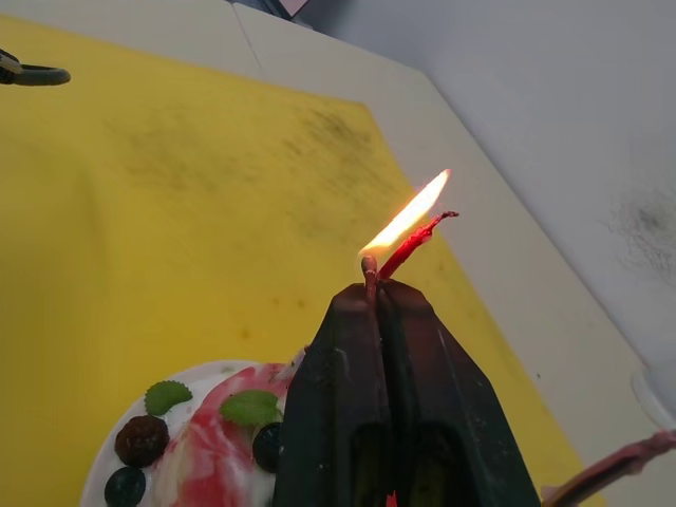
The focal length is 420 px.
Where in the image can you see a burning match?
(372, 269)

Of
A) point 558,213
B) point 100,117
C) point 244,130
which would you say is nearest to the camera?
point 100,117

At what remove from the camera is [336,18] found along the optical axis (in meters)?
0.959

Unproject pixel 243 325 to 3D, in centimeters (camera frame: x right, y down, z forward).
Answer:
(-5.7, 4.0, 23.5)

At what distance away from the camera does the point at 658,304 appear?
49.1 centimetres

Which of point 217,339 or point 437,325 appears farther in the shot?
point 217,339

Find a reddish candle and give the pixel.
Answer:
[414,239]

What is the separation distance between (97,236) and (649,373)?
552mm

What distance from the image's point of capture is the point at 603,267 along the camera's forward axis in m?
0.537

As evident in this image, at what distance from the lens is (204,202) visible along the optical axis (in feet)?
0.917

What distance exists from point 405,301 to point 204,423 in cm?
9.3

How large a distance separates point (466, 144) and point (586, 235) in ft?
0.719

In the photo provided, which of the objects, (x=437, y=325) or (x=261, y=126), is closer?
(x=437, y=325)

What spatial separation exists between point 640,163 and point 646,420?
307mm

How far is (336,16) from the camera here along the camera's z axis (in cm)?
95.9

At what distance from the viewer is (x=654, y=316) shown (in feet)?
1.622

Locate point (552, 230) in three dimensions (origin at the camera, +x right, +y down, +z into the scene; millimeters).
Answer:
(306, -37, 588)

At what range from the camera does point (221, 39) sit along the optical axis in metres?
0.457

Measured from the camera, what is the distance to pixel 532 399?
1.090 ft
